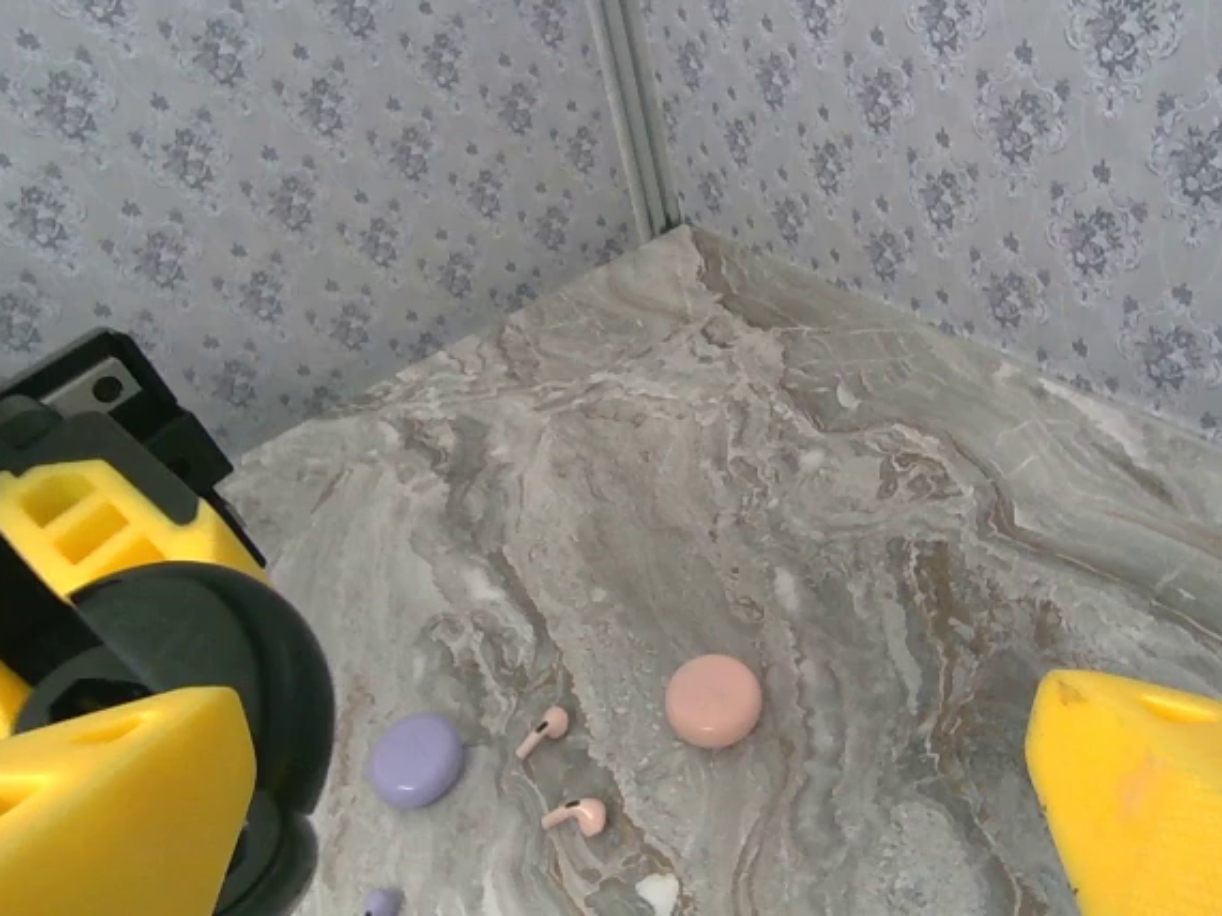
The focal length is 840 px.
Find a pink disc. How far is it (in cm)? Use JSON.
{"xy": [715, 698], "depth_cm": 42.1}
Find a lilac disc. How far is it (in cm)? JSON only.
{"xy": [416, 762], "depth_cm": 43.1}
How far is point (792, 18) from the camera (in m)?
0.65
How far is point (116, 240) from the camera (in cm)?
66.6
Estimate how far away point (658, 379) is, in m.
0.68
